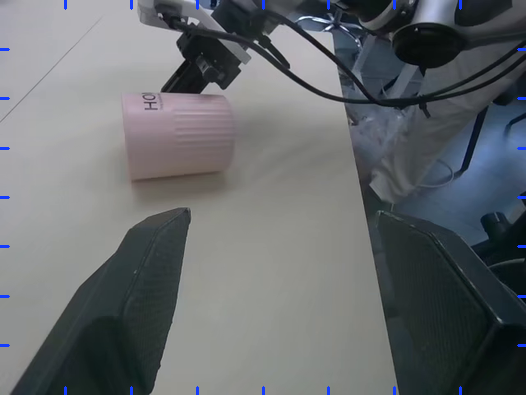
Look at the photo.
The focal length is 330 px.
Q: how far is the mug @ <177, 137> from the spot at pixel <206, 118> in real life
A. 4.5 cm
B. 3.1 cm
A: B
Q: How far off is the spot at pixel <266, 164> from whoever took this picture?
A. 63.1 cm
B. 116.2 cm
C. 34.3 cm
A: C
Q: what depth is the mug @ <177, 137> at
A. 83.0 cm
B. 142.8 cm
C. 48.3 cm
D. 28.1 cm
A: D
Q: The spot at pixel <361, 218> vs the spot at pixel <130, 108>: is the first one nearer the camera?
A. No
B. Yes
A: A
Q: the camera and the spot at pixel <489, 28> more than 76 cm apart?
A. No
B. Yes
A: A
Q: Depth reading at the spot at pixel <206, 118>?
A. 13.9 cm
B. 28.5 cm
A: B
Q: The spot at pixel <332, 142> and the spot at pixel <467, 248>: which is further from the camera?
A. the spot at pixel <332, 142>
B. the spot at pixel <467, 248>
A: A
